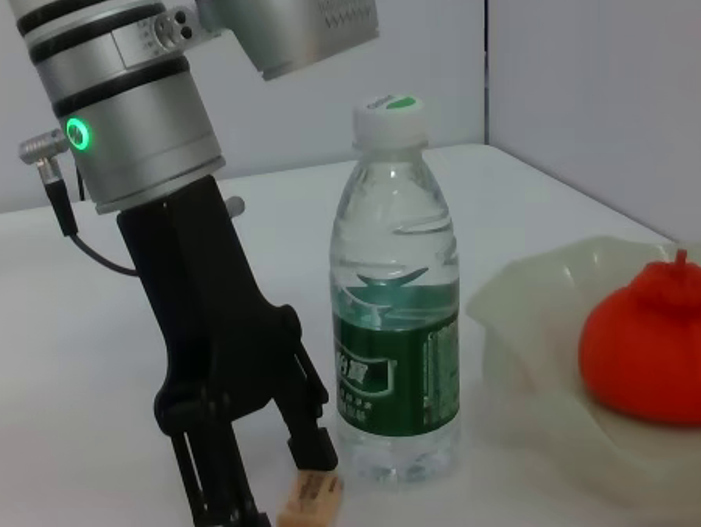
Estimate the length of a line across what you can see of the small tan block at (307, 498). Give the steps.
Actual span ≈ 2.3 cm
Endpoints: (287, 498), (340, 498)
Span in pixels = 340 - 287 = 53 px
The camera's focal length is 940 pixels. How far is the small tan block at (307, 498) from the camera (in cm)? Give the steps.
Depth = focal length * actual span / span in pixels = 940 * 2.3 / 53 = 40.8 cm
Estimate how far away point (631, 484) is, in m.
0.411
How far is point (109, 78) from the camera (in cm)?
35.1
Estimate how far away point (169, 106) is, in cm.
36.1
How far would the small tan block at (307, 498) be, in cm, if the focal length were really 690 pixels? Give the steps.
Depth = focal length * actual span / span in pixels = 690 * 2.3 / 53 = 29.9 cm
